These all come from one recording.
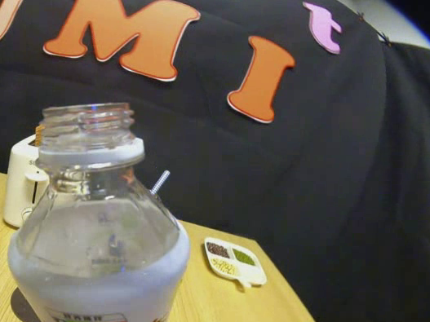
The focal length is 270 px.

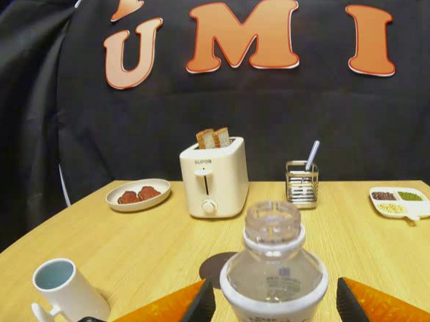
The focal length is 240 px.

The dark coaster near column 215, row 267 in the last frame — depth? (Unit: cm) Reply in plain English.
Maybe 33.4 centimeters.
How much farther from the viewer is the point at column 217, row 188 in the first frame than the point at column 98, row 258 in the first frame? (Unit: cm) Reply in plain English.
That's about 67.9 centimeters.
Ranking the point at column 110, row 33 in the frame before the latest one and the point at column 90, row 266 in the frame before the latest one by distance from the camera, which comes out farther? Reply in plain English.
I think the point at column 110, row 33 in the frame before the latest one.
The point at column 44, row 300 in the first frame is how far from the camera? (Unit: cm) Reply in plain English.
About 5.2 centimeters.
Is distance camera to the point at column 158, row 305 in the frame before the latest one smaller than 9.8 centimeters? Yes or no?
yes
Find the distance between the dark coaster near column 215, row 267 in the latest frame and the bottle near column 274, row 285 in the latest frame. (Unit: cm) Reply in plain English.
Best guess: 26.3 centimeters.
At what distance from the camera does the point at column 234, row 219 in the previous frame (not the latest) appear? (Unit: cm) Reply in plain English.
Estimated at 77.7 centimeters.
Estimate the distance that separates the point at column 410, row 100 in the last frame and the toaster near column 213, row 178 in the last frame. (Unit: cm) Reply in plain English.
It's about 62.4 centimeters.
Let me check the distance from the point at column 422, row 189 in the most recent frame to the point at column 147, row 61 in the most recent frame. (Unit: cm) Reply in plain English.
About 101.5 centimeters apart.
